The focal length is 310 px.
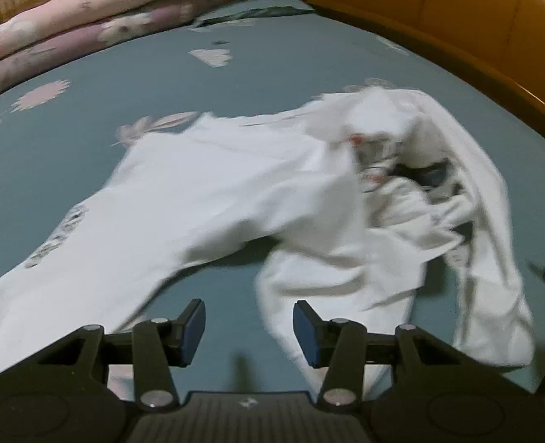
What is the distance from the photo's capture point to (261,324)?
8.98 inches

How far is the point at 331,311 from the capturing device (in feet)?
0.77

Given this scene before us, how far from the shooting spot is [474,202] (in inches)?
9.78

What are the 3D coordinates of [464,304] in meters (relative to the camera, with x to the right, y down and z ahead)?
(0.177, 0.073, 0.241)

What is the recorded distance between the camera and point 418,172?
0.25 metres

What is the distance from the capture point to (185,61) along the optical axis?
22.81 inches

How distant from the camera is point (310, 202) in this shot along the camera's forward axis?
21.8 centimetres

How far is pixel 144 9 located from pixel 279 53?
0.50m

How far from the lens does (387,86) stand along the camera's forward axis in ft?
1.74

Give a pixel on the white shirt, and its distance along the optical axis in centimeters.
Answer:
(210, 198), 30.7 centimeters

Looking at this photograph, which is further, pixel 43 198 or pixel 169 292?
pixel 43 198

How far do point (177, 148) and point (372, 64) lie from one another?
1.633ft

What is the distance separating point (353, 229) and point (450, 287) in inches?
4.78

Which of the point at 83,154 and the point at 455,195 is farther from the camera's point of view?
the point at 83,154

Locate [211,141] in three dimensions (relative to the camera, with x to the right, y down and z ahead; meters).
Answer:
(-0.074, -0.099, 0.374)

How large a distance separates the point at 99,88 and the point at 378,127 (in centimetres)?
54.5

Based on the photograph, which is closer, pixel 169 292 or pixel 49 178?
pixel 169 292

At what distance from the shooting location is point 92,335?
84mm
